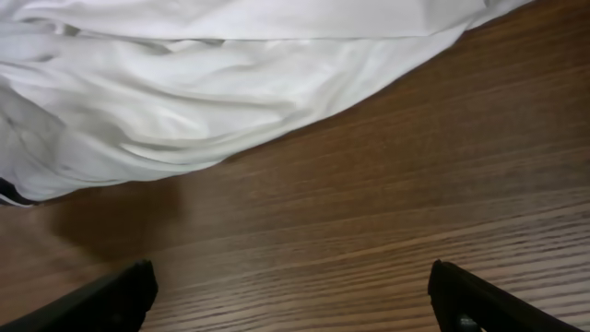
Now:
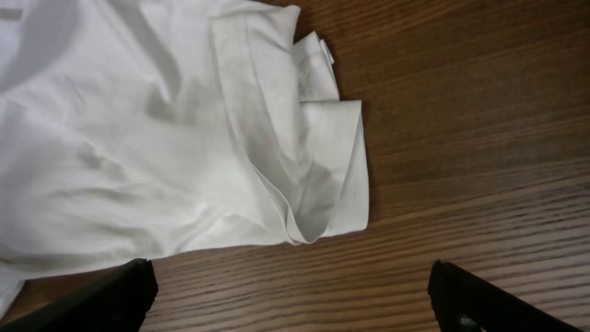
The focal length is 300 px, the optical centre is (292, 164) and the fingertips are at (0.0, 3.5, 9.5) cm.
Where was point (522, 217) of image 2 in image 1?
[522, 244]
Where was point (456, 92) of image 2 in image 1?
[455, 125]
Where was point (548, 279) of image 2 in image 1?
[551, 306]
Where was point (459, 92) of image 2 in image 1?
[458, 125]
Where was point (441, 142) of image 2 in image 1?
[442, 171]
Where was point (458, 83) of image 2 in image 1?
[457, 116]
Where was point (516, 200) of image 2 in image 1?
[517, 227]
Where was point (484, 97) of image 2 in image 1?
[481, 129]
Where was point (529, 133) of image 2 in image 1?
[526, 163]
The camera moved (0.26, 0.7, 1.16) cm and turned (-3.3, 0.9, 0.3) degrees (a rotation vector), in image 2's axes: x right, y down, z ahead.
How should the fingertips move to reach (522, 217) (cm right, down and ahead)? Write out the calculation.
In image 1: (522, 244)
Lens distortion: small, but the point shifts too little to triangulate reliably
Estimated depth ≈ 19.5 cm
Right of the camera ≈ 15.1 cm
Down from the camera ≈ 3.4 cm
From the fingertips = (right, down, depth) - fingertips = (15.1, 3.4, 19.5) - (0.0, 3.5, 9.5) = (15.1, -0.1, 10.0) cm
If I closed now, would that point be between the fingertips? no
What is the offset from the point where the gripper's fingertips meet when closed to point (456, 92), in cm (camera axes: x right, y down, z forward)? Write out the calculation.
In image 1: (455, 125)
Lens distortion: small
With the camera's turn undone = (455, 125) rotated by (3.3, -0.9, -0.3) degrees = (450, 107)
Parallax in y = 107 - 92 = 15 px
Pixels from centre = 107 - 164 = -57 px
Depth = (focal length · move down - pixels from centre · move ahead) / parallax = (300 · 0.7 - (-57) · 1.16) / 15 = (210 - (-66.12)) / 15 = 276.12 / 15 = 18.4 cm
Right of the camera ≈ 10.2 cm
Down from the camera ≈ -4.5 cm
From the fingertips = (right, down, depth) - fingertips = (10.2, -4.5, 18.4) - (0.0, 3.5, 9.5) = (10.2, -8.0, 8.9) cm
If I closed now, would that point be between the fingertips? no
